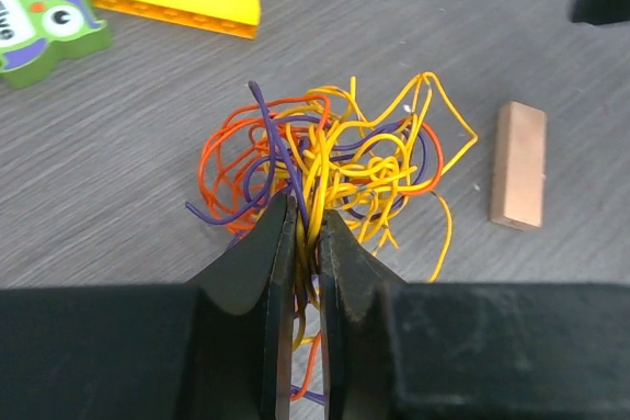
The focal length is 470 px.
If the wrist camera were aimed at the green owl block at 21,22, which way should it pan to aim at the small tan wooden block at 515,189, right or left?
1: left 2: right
2

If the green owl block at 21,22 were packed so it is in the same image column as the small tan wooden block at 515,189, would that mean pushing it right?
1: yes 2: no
1

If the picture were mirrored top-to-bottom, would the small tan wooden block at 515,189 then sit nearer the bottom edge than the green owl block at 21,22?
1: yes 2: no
2

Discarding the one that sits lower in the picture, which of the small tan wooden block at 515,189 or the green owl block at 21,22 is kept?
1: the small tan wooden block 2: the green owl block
2

